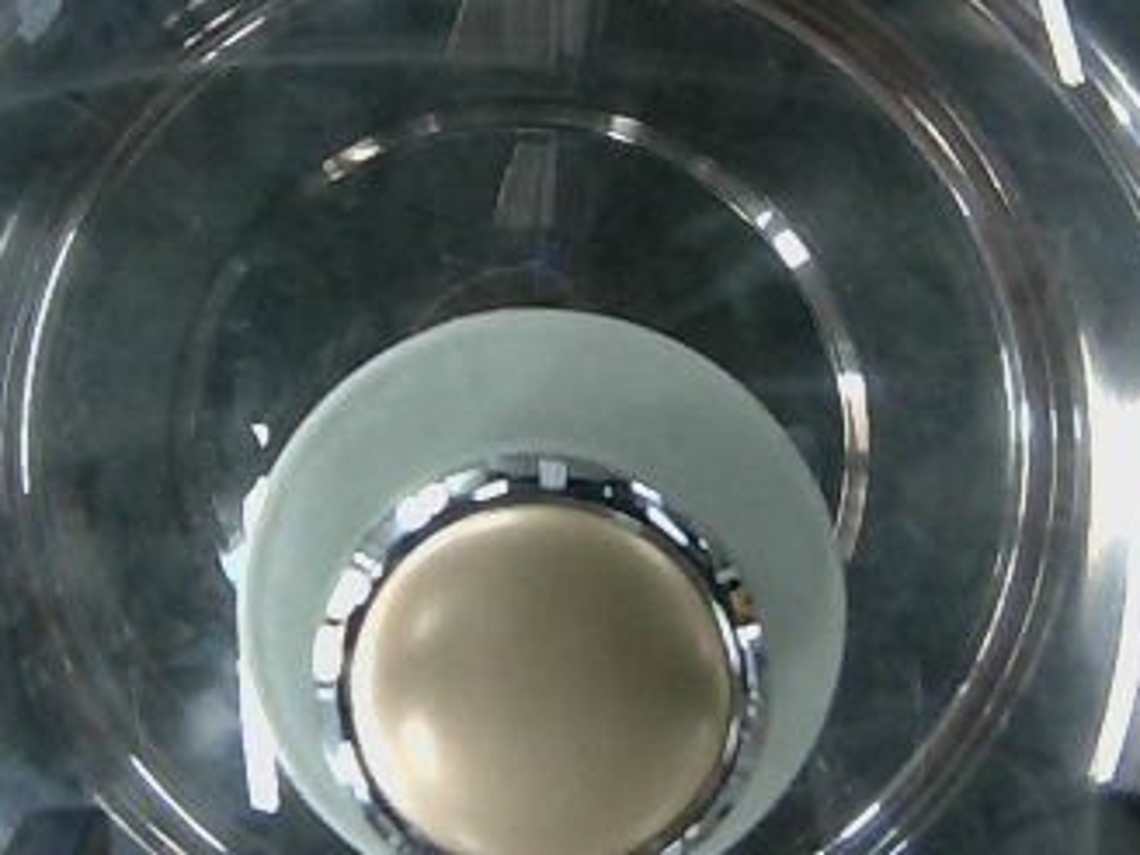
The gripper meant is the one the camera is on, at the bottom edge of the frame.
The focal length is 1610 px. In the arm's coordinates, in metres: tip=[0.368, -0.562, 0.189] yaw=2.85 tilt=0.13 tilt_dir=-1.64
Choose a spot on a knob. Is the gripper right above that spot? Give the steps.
Knob: pixel (550, 700)
Where the gripper would land: (592, 836)
Offset right in the image ≈ -0.004 m
Offset up in the image ≈ 0.016 m
Image right, in the arm's axes = (cos(yaw), sin(yaw)) = (cos(2.85), sin(2.85)) = (-0.958, 0.287)
Image up, in the arm's axes = (-sin(yaw), cos(yaw)) = (-0.287, -0.958)
Move = offset right × image right + offset up × image up = -0.004 × (-0.958, 0.287) + 0.016 × (-0.287, -0.958) = (-0.001, -0.016) m
New position = tip + move = (0.368, -0.562) + (-0.001, -0.016) = (0.367, -0.578) m
Distance to move = √((-0.001)² + (-0.016)²) = 0.016 m
Lined up (within 0.02 m)? 0.016 < 0.02, so yes
